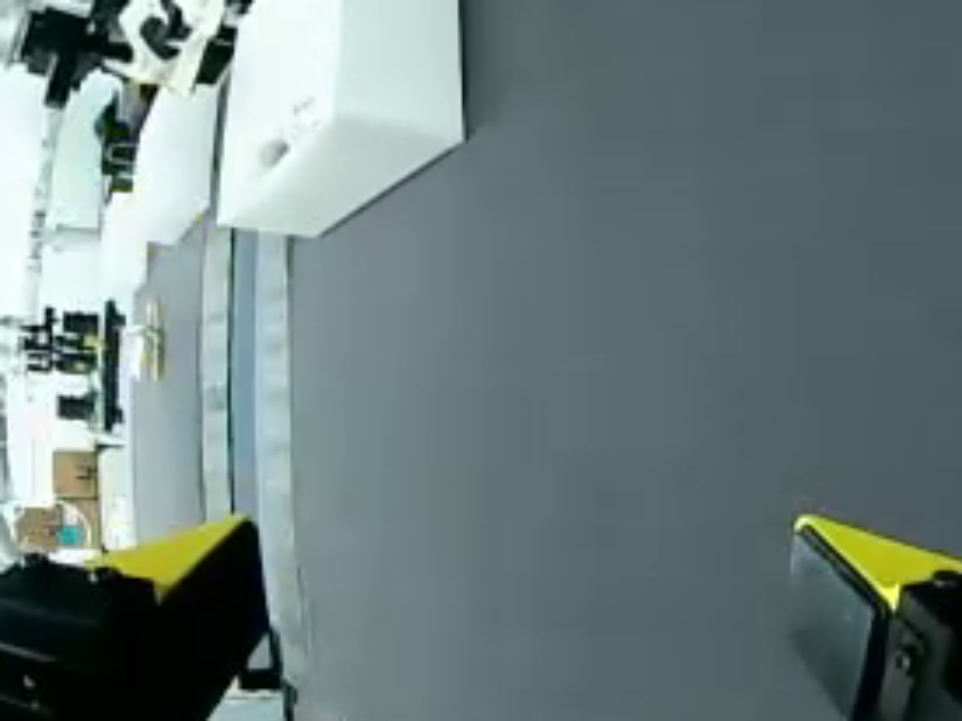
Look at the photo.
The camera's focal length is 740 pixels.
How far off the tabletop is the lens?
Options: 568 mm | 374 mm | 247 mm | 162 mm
374 mm
